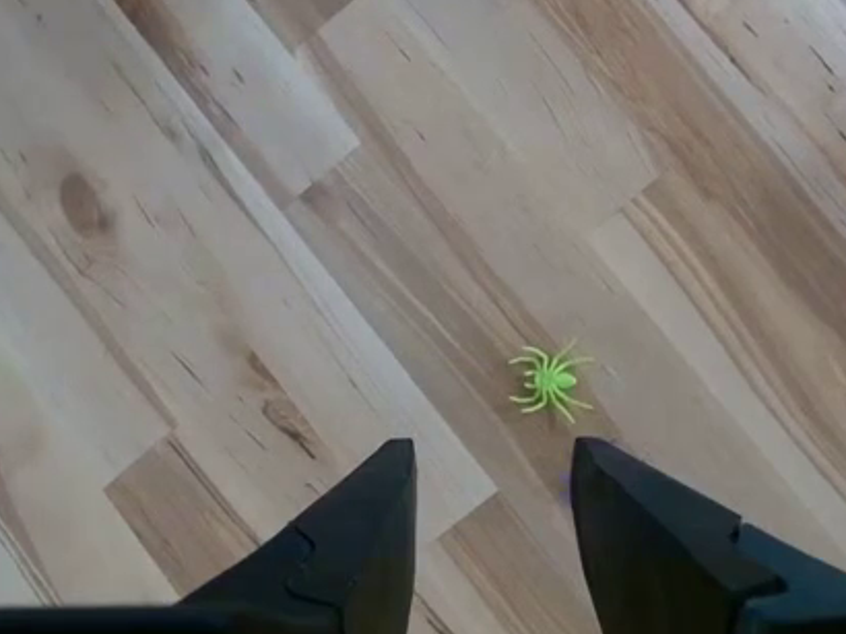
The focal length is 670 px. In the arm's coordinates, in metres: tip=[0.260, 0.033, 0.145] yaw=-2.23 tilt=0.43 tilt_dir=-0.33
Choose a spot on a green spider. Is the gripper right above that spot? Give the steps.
Green spider: pixel (551, 378)
Going straight down, the gripper lands at: (524, 417)
Offset right in the picture ≈ 0.010 m
Offset up in the picture ≈ 0.015 m
Picture right, in the arm's axes = (cos(yaw), sin(yaw)) = (cos(-2.23), sin(-2.23)) = (-0.612, -0.790)
Picture up, in the arm's axes = (-sin(yaw), cos(yaw)) = (0.790, -0.612)
Move = offset right × picture right + offset up × picture up = 0.010 × (-0.612, -0.790) + 0.015 × (0.790, -0.612) = (0.006, -0.017) m
Target = tip + move = (0.260, 0.033) + (0.006, -0.017) = (0.266, 0.016) m
Distance to move = √(0.006² + (-0.017)²) = 0.018 m
Lined up (within 0.02 m)? 0.018 < 0.02, so yes
